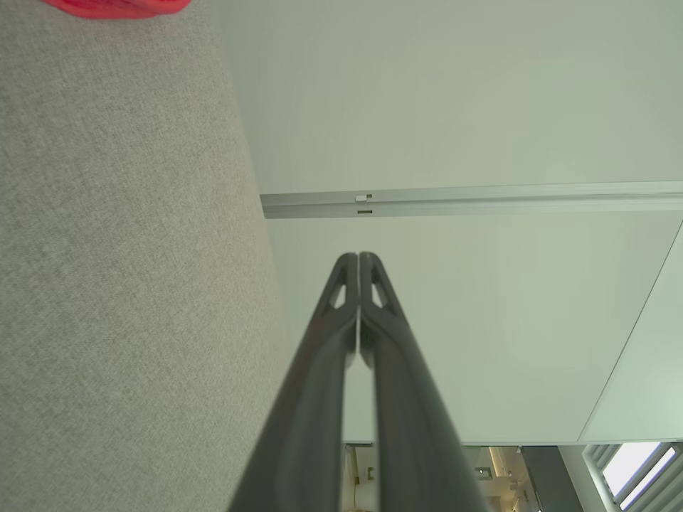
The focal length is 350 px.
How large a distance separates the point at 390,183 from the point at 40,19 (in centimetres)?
65.9

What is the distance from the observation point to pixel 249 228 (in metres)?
0.386

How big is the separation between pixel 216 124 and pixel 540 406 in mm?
1297

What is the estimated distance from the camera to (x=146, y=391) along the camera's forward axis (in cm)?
21.6

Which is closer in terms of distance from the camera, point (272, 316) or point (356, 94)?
point (272, 316)

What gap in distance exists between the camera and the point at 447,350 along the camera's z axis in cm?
104.1

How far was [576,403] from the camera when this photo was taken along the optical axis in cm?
109.6

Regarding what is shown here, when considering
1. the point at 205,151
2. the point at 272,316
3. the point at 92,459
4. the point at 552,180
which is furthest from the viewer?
the point at 552,180

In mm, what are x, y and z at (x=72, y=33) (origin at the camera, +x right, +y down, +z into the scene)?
(-130, -108, 160)

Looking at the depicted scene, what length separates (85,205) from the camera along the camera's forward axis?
0.560 feet

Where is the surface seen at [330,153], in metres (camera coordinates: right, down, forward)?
(-0.022, -0.217, 0.727)

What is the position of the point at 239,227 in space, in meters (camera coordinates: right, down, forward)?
(-0.104, -0.030, 0.356)

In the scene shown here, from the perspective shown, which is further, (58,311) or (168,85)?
(168,85)

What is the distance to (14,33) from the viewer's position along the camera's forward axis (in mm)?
133

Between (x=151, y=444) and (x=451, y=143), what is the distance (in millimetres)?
677

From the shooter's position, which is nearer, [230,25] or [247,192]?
[247,192]

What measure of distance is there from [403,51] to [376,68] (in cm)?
5.4

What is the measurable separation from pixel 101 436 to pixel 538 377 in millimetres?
1195

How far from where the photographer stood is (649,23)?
528 mm

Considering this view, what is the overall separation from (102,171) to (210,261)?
0.126 m

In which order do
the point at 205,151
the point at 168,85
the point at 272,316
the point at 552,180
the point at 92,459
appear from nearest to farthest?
the point at 92,459 → the point at 168,85 → the point at 205,151 → the point at 272,316 → the point at 552,180

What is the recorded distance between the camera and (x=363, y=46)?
606mm

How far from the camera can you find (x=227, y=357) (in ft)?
1.050
